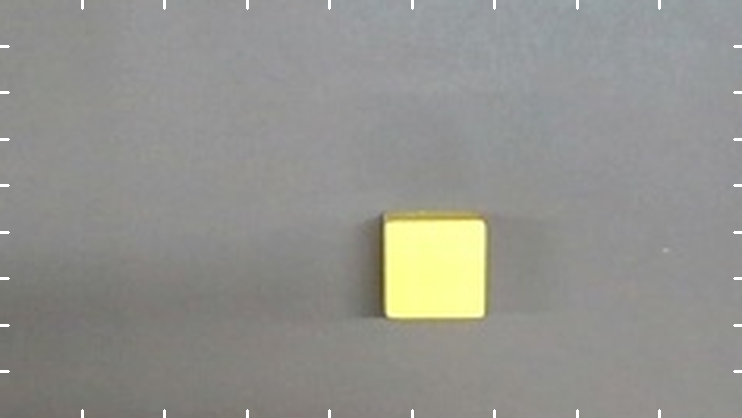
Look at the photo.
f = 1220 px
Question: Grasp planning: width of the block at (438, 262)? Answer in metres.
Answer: 0.056

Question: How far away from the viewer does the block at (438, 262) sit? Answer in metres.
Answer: 0.618

